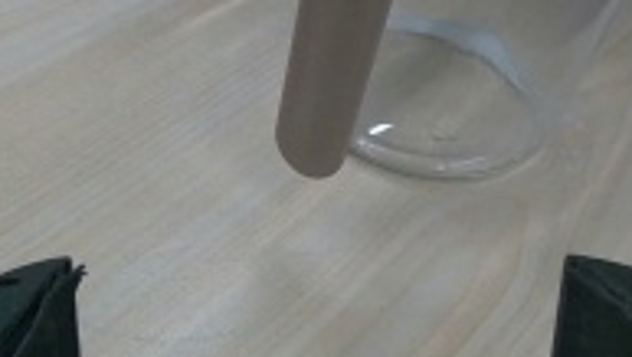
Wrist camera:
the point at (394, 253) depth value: 18.1 cm.
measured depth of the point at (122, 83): 21.1 cm.
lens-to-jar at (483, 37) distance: 17.0 cm.
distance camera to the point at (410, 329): 16.6 cm.
